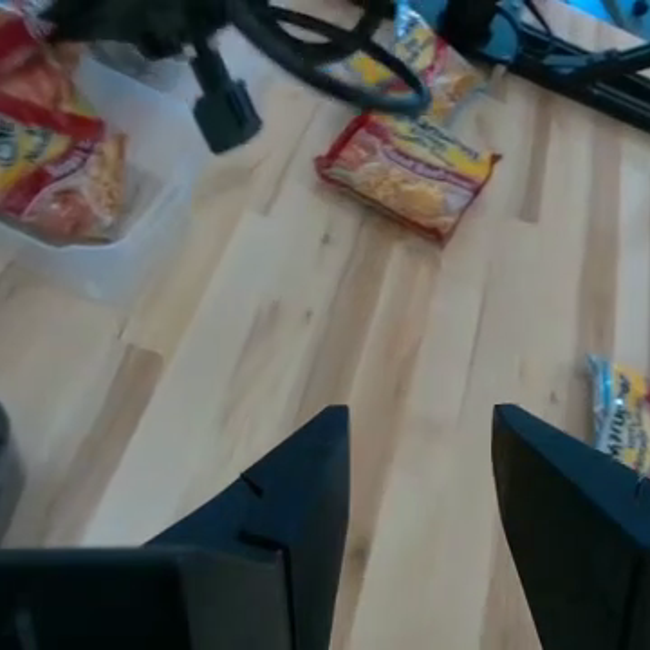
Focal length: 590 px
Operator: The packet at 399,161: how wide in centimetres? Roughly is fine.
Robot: Around 13 centimetres across.
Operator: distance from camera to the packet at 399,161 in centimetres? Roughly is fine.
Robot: Approximately 52 centimetres.
